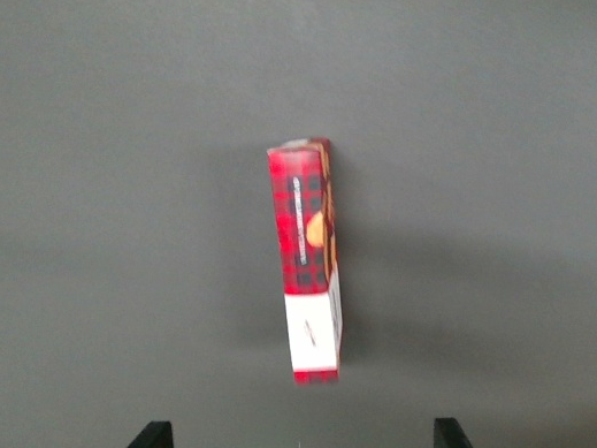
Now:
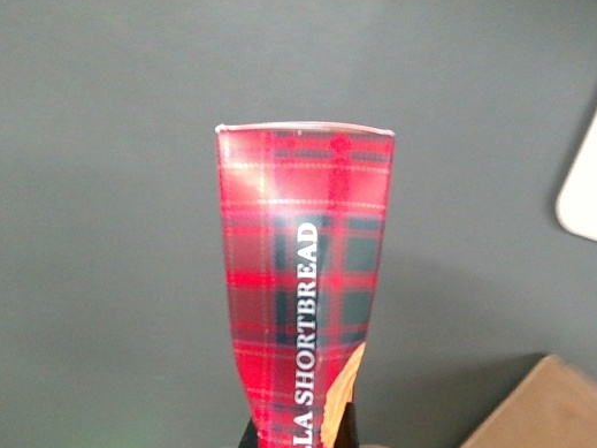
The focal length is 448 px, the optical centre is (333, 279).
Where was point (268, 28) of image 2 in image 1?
[414, 78]
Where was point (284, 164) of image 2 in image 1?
moved
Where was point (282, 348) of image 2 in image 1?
moved
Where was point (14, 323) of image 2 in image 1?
[148, 404]
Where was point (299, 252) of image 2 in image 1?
moved
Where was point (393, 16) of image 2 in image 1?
[558, 49]
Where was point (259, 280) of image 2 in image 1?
moved
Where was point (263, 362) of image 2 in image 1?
moved
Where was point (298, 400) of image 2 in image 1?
moved
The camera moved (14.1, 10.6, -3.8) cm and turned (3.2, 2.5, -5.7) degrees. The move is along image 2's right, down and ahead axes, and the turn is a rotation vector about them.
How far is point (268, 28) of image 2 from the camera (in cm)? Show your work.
Match in image 1: (414, 78)
Lens distortion: small
With the camera's turn undone = (414, 78) rotated by (-3.2, -2.5, 5.7) degrees = (410, 116)
Parallax in x = 410 − 268 = 142 px
Pixels from centre = 410 − 333 = 77 px
Depth = (focal length × move right − pixels from centre × move ahead) / parallax = (448 × 14.1 − 77 × (-3.8)) / 142 = (6316.8 − (-292.6)) / 142 = 6609.4 / 142 = 46.5 cm
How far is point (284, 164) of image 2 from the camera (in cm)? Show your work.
Match in image 1: it moved, so can't triangulate
Estimated depth ≈ 9.3 cm
